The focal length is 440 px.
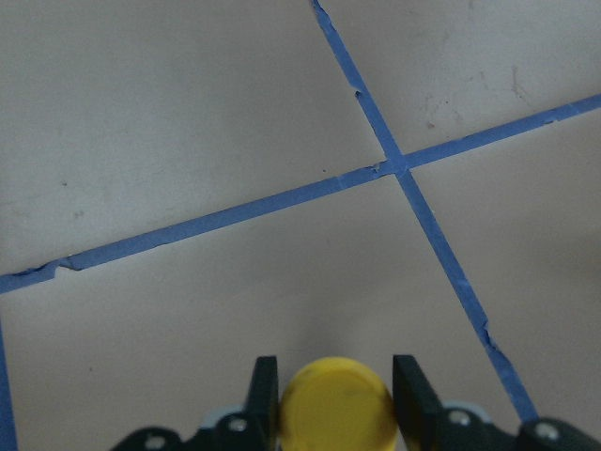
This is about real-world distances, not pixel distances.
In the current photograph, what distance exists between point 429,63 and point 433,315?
0.177 meters

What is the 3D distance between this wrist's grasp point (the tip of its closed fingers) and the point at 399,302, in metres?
0.091

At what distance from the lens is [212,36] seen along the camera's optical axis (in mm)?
304

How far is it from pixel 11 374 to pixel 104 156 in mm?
127

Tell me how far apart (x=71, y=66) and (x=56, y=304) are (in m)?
0.160

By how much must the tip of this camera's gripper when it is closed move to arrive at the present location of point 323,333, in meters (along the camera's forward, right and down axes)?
(0.070, -0.001, -0.001)

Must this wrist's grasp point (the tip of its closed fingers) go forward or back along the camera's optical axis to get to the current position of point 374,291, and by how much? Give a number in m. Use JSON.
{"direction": "forward", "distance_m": 0.080}

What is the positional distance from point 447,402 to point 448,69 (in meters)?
0.218

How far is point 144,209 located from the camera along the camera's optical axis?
0.251m

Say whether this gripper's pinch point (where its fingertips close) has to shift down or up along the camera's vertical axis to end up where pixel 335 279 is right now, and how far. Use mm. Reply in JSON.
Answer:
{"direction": "up", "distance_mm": 28}

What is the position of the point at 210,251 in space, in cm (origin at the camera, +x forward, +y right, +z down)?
(24.4, -5.1, 1.4)

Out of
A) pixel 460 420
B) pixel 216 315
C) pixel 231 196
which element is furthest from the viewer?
pixel 231 196

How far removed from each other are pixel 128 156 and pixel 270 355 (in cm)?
14.6

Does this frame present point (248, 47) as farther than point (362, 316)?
Yes

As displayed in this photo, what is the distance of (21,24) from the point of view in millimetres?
298

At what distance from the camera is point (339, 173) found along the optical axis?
0.268m

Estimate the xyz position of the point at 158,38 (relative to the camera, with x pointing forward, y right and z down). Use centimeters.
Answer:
(30.0, -9.9, -12.8)

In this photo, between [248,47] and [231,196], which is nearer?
[231,196]

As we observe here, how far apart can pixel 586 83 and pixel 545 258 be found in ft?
0.477

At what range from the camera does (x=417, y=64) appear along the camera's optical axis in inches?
12.02

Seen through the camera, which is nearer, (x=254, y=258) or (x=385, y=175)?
(x=254, y=258)

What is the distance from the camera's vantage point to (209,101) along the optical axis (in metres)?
0.283

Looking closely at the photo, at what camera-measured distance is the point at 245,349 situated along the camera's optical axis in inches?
8.85

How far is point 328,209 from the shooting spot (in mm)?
258

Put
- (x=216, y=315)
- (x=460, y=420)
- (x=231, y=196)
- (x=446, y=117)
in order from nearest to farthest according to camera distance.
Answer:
(x=460, y=420), (x=216, y=315), (x=231, y=196), (x=446, y=117)

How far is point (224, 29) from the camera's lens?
1.007 feet

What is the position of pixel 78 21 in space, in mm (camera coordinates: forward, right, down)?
(302, -156, -142)
